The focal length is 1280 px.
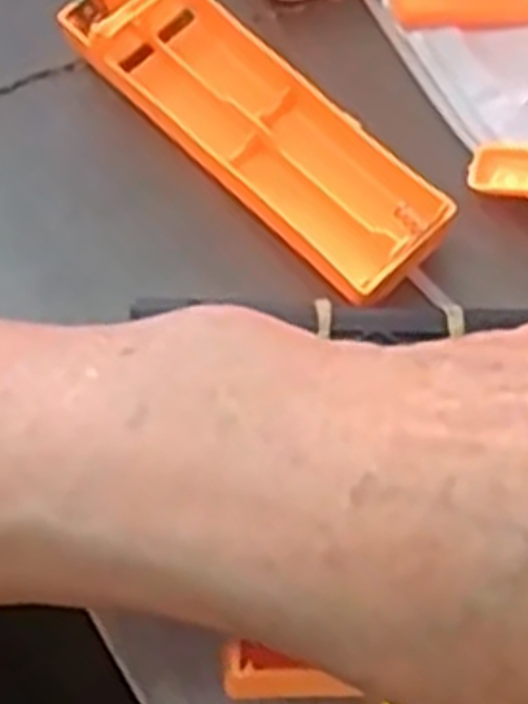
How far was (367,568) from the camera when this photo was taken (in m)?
0.192

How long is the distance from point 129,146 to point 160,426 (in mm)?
150

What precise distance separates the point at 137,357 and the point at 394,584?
57 mm

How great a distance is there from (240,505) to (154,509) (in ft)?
0.044

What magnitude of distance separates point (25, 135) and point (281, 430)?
17.3 centimetres

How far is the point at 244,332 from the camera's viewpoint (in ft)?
0.704

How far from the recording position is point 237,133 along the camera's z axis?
328 mm

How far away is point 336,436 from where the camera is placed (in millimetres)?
201

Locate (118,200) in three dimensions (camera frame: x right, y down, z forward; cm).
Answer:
(-3.7, -3.9, 33.3)

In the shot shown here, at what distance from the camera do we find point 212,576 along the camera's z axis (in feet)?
0.646

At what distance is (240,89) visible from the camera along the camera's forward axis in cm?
33.4

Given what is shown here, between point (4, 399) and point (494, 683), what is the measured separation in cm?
9.0

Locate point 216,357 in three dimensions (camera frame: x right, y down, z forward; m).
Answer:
(-0.008, 0.001, 0.211)

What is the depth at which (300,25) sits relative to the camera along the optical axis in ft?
1.159

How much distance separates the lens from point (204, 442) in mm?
201

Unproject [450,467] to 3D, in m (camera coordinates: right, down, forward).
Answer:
(0.029, 0.018, 0.198)

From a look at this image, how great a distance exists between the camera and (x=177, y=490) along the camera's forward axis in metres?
0.198
